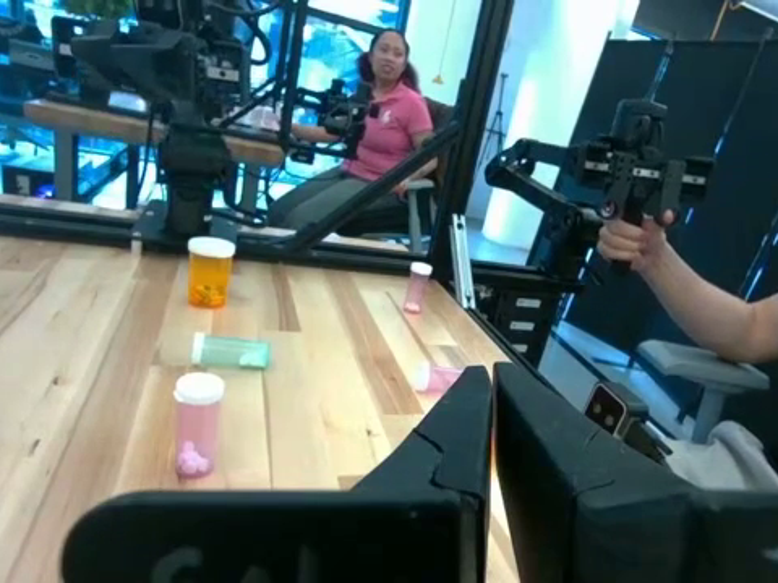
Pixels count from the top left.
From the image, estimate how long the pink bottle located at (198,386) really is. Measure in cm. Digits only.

6.7

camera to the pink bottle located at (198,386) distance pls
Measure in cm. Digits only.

31.6

